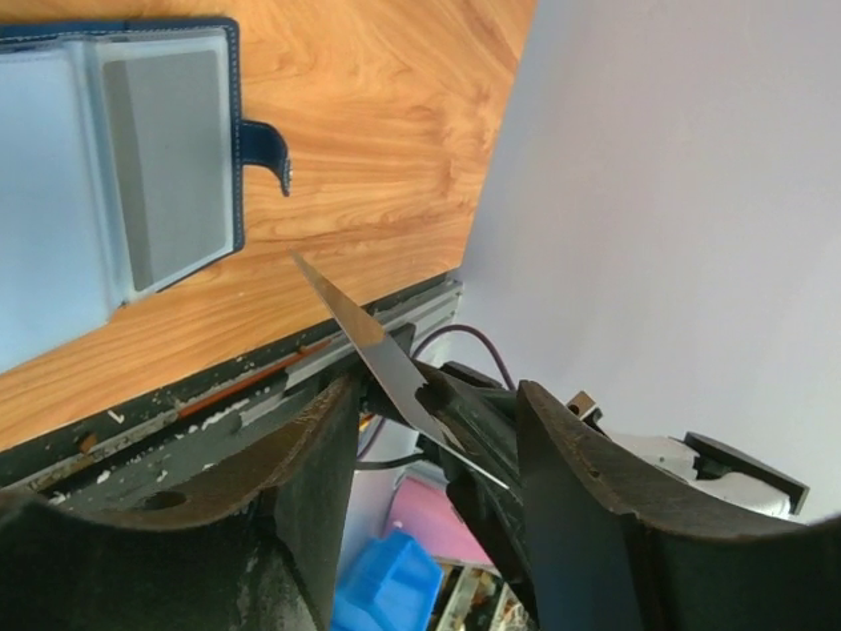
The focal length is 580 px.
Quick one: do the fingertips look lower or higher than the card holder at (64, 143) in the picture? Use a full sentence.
The fingertips are lower in the picture.
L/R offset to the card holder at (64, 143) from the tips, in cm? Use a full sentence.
The lateral offset of the card holder at (64, 143) from the gripper fingertips is 11.5 cm left.
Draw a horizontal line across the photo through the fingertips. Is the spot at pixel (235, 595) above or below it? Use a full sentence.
The spot at pixel (235, 595) appears below the fingertips in the photo.
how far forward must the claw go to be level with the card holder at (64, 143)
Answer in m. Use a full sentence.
The remaining forward travel before the fingers are even with the card holder at (64, 143) is 0.074 m.
